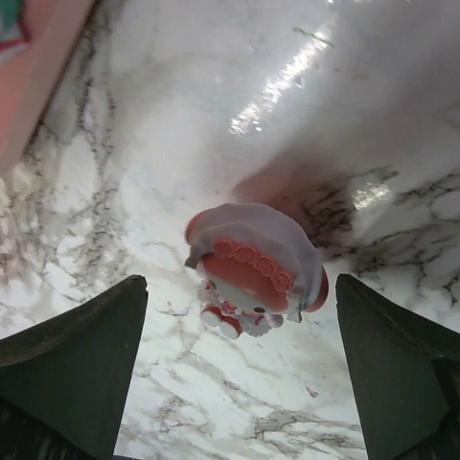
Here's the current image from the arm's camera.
**Report fingertip-to-small pink toy at pixel column 256, row 258 range. No need to be exact.**
Roughly 3 centimeters.

